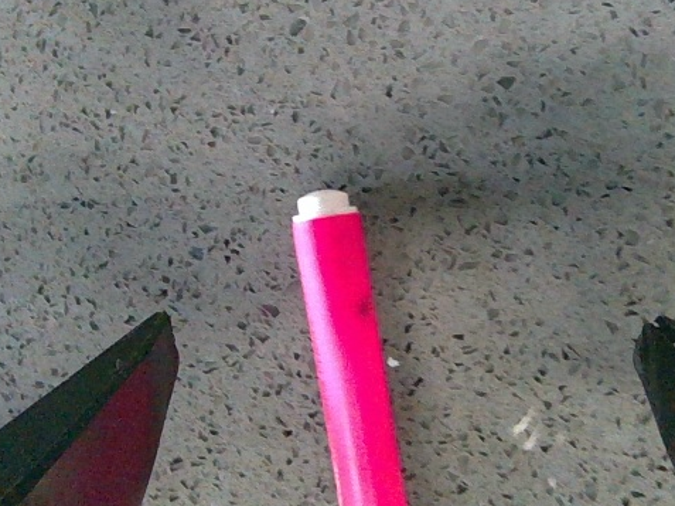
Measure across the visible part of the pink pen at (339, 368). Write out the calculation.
Physical span: about 1.5 cm
Edge pixels: (317, 372), (382, 361)
Span in the image = sqrt((382 - 317)^2 + (372 - 361)^2) = 66 px
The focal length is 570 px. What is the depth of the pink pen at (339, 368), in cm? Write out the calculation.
Depth = focal length * physical span / span in the image = 570 * 1.5 / 66 = 13.0 cm
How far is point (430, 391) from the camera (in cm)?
13.0
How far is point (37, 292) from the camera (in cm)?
15.1
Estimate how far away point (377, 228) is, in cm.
13.2
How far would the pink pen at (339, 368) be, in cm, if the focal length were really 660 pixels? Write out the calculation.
Depth = focal length * physical span / span in the image = 660 * 1.5 / 66 = 15.0 cm
